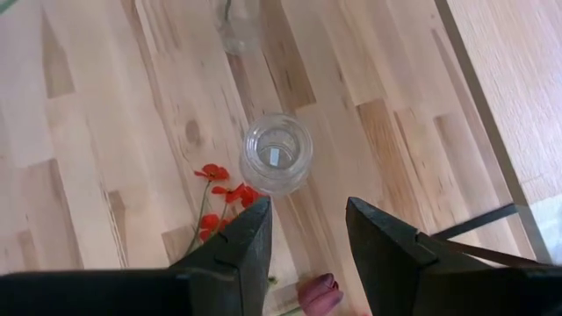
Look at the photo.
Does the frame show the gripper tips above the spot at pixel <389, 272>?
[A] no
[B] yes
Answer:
[B] yes
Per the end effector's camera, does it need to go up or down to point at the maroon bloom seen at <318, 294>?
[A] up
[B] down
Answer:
[B] down
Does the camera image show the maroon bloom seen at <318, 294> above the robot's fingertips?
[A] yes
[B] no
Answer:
[B] no
